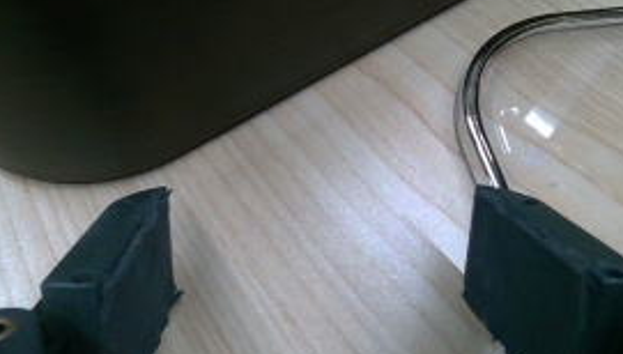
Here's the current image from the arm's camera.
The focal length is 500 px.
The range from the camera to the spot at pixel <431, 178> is 0.121 m.
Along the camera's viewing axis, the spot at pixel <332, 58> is 0.130 m out.
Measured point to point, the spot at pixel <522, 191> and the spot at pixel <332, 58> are 0.056 m apart.
